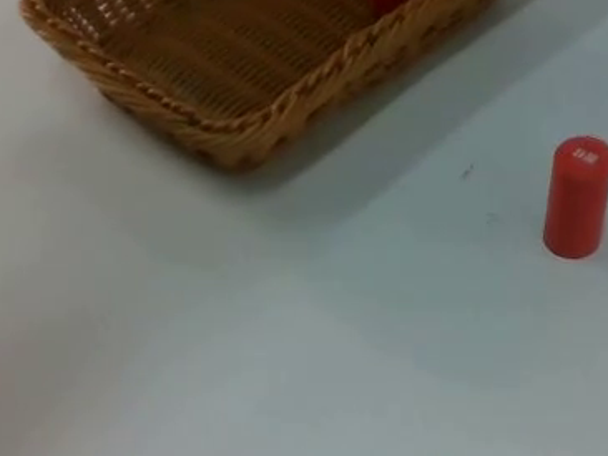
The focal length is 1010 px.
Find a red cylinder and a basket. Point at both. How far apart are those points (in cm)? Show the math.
Red cylinder: at (583, 161), depth: about 47.4 cm
Basket: at (218, 20), depth: about 63.9 cm
Gap in the image plane: about 22.1 cm
Depth gap = 63.9 - 47.4 = 16.5 cm
Straight-line distance = sqrt(gap in the image plane^2 + depth gap^2) = sqrt(22.1^2 + 16.5^2) = 27.6 cm
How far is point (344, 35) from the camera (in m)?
0.620
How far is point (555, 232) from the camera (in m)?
0.506
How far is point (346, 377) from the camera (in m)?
0.475
